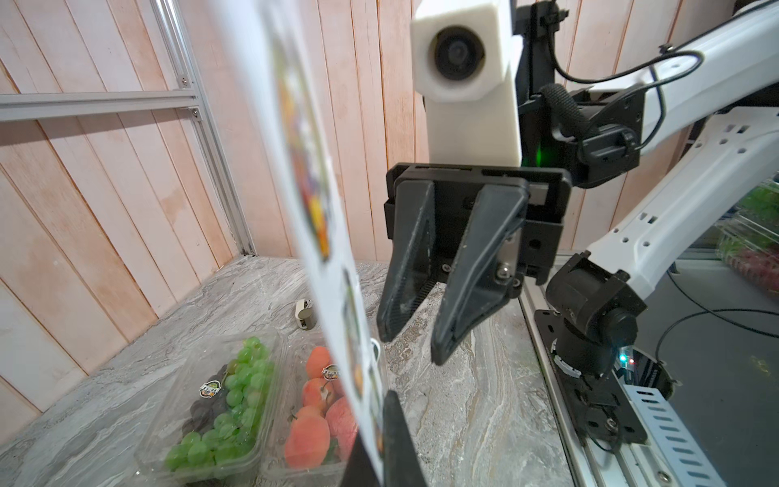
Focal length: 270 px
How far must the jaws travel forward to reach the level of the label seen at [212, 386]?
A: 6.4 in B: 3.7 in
A: 6.4 in
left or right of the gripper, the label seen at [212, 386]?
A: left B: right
A: left
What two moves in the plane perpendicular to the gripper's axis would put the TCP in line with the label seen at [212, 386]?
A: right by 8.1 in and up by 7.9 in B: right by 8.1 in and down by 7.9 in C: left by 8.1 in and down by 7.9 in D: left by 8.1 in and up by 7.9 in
C: left by 8.1 in and down by 7.9 in
